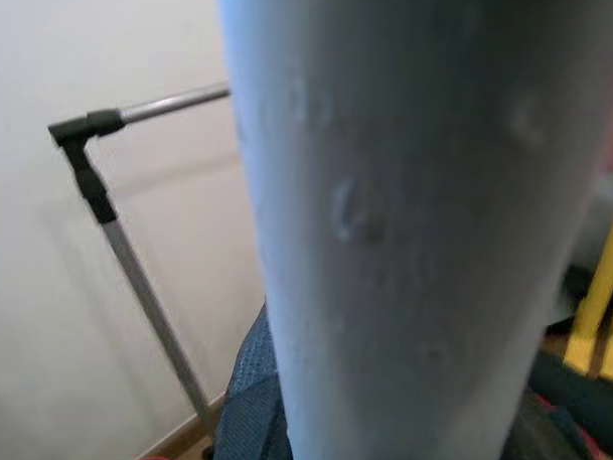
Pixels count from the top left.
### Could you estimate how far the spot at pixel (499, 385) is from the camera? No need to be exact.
Somewhere near 2 inches.

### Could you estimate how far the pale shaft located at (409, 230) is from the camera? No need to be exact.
Somewhere near 2 inches.

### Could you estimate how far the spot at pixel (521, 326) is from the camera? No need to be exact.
Somewhere near 2 inches.

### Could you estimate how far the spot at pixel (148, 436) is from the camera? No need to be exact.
Somewhere near 33 inches.

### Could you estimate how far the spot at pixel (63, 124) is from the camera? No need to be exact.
Somewhere near 17 inches.

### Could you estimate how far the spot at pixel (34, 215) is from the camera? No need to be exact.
Somewhere near 23 inches.

